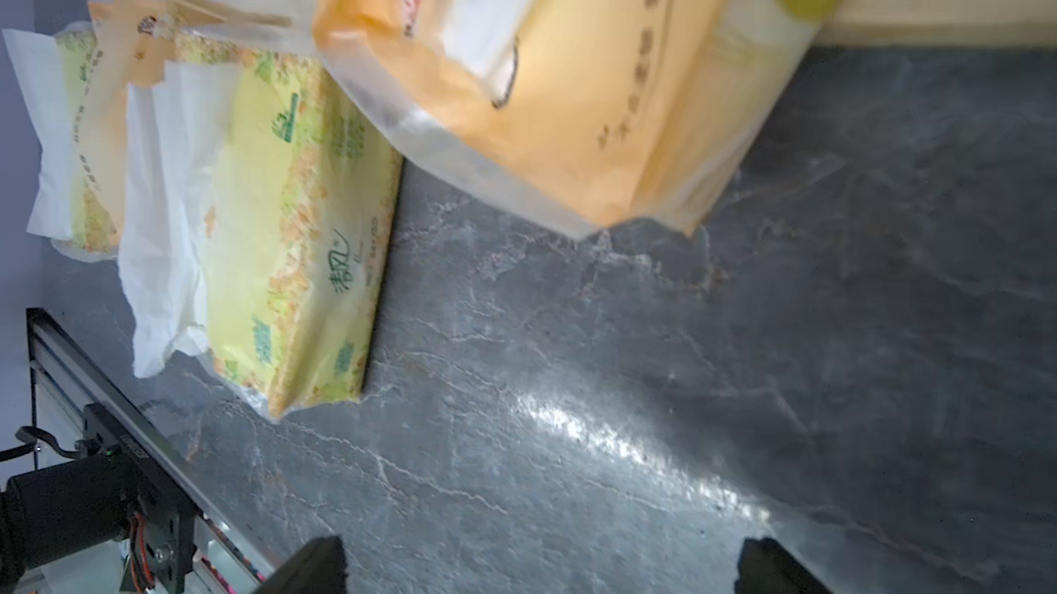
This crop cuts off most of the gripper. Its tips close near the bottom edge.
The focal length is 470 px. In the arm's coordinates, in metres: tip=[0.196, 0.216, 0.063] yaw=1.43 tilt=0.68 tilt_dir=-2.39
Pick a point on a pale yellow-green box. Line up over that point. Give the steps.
Pale yellow-green box: pixel (293, 246)
Where the gripper would land: (632, 478)
Gap right in the picture: about -0.105 m
Gap up in the picture: about 0.066 m
Picture right, in the arm's axes = (cos(yaw), sin(yaw)) = (cos(1.43), sin(1.43)) = (0.140, 0.990)
Picture up, in the arm's axes = (-sin(yaw), cos(yaw)) = (-0.990, 0.140)
Move = gap right * picture right + gap up * picture up = -0.105 * (0.140, 0.990) + 0.066 * (-0.990, 0.140) = (-0.080, -0.095) m
Goal = tip + move = (0.196, 0.216) + (-0.080, -0.095) = (0.116, 0.121) m
Length of the move = sqrt((-0.080)^2 + (-0.095)^2) = 0.124 m
Lined up to begin with (within 0.02 m)? 0.124 >= 0.02, so no
